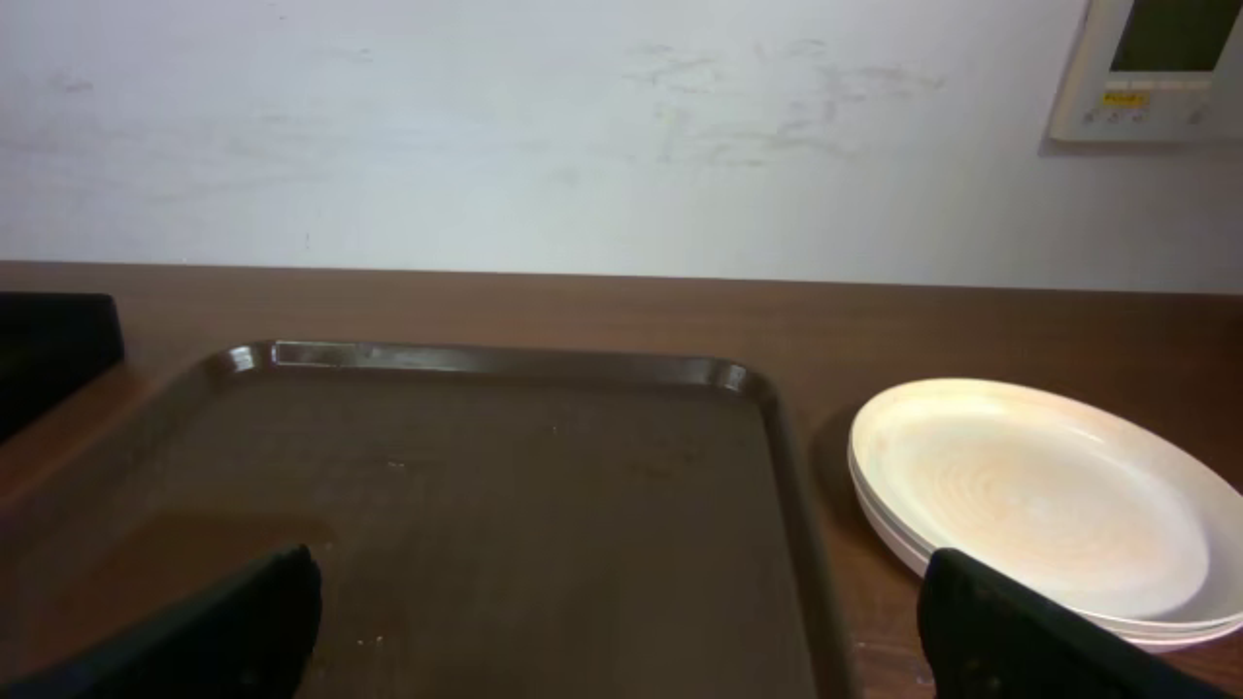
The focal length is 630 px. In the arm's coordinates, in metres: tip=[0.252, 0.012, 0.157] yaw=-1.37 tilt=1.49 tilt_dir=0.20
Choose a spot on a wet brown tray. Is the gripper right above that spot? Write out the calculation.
Wet brown tray: at (540, 501)
Going straight down, the gripper lands: below the picture
Gap right in the picture ≈ -0.043 m
Gap up in the picture ≈ 0.196 m
Picture right, in the arm's axes = (cos(yaw), sin(yaw)) = (cos(-1.37), sin(-1.37)) = (0.199, -0.980)
Picture up, in the arm's axes = (-sin(yaw), cos(yaw)) = (0.980, 0.199)
Move = gap right × picture right + gap up × picture up = -0.043 × (0.199, -0.980) + 0.196 × (0.980, 0.199) = (0.184, 0.081) m
New position = tip + move = (0.252, 0.012) + (0.184, 0.081) = (0.436, 0.093) m
Distance to move = √(0.184² + 0.081²) = 0.201 m
Lined up (within 0.02 m)? 0.201 ≥ 0.02, so no
